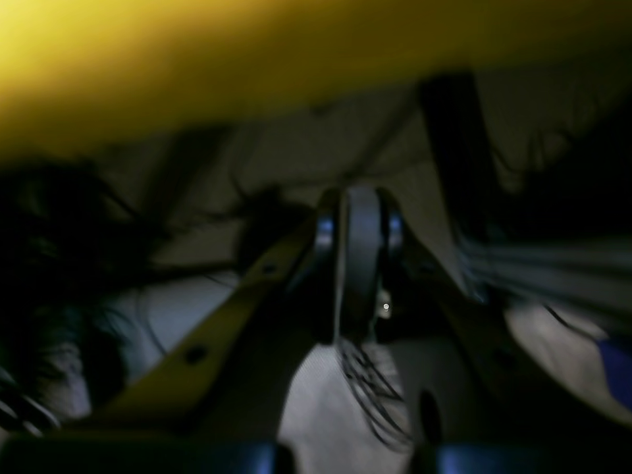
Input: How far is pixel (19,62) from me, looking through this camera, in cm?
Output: ~11.2cm.
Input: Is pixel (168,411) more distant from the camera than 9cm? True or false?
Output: False.
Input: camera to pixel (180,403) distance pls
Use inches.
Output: ~2.2in.
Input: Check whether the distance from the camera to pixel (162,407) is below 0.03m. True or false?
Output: False.
